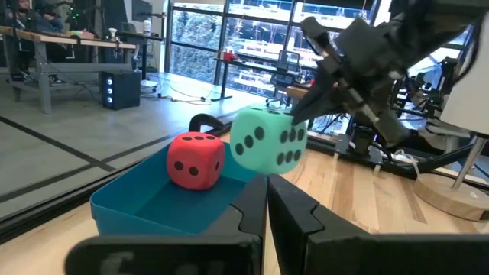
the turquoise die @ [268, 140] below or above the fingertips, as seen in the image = Above.
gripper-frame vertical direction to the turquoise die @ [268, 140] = Down.
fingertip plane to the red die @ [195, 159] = 27 centimeters.
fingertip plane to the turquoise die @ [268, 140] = 19 centimeters.
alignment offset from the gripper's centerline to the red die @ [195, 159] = Left by 9 centimeters and down by 11 centimeters.
